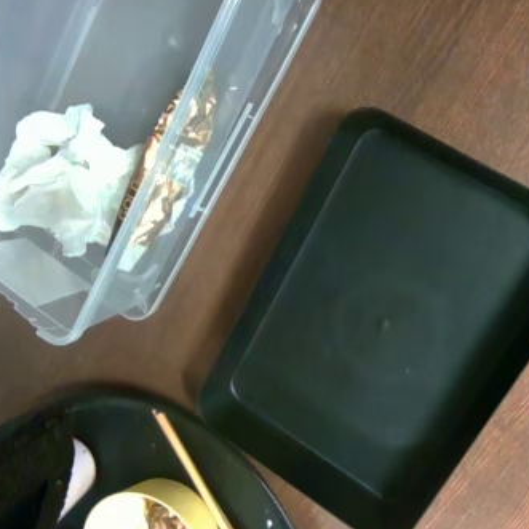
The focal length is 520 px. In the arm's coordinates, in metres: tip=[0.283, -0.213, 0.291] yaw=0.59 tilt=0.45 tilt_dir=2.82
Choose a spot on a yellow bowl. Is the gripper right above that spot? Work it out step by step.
Yellow bowl: at (117, 507)
Going straight down, the gripper lands at: (433, 258)
Error right in the picture ≈ -0.262 m
Error up in the picture ≈ -0.224 m
Picture right, in the arm's axes = (cos(yaw), sin(yaw)) = (cos(0.59), sin(0.59)) = (0.831, 0.556)
Picture up, in the arm's axes = (-sin(yaw), cos(yaw)) = (-0.556, 0.831)
Move = error right * picture right + error up * picture up = -0.262 * (0.831, 0.556) + (-0.224) * (-0.556, 0.831) = (-0.093, -0.332) m
Goal = tip + move = (0.283, -0.213) + (-0.093, -0.332) = (0.190, -0.545) m
Distance to move = sqrt((-0.093)^2 + (-0.332)^2) = 0.345 m
Lined up (within 0.02 m)? 0.345 >= 0.02, so no
